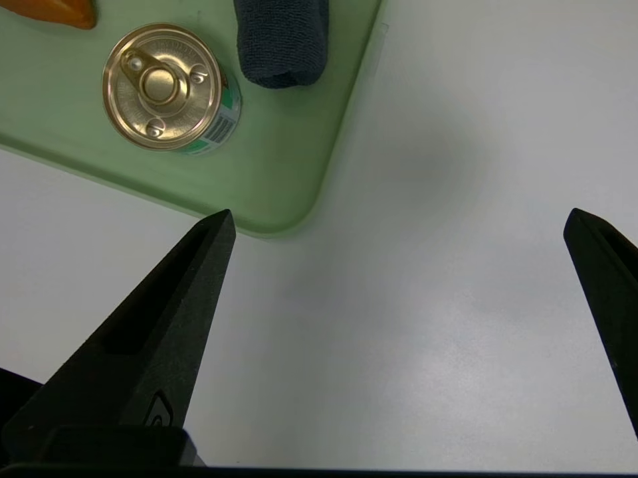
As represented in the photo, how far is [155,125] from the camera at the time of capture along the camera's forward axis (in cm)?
23.6

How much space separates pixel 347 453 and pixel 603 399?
0.15 m

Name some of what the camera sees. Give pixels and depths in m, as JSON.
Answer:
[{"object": "can", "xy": [162, 85], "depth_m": 0.235}]

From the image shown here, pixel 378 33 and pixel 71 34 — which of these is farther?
pixel 71 34

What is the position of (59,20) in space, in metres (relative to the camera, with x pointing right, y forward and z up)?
(-0.150, 0.265, 0.127)

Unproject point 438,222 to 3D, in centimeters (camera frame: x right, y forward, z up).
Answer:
(7.0, 24.7, 0.9)

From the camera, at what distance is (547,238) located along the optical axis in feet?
0.77

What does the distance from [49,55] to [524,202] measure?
30.3cm

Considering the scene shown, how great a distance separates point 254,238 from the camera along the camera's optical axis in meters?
0.27

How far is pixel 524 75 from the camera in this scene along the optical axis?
0.769 ft

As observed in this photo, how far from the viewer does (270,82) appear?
0.778ft

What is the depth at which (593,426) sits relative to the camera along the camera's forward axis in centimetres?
23.4

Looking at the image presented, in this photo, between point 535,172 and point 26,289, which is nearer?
point 535,172

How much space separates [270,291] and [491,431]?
15.6 cm

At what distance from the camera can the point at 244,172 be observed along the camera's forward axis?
0.869 ft

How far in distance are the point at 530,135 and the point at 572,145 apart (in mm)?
24

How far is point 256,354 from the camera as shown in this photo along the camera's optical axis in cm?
27.0

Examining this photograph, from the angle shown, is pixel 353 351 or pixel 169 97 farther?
pixel 353 351
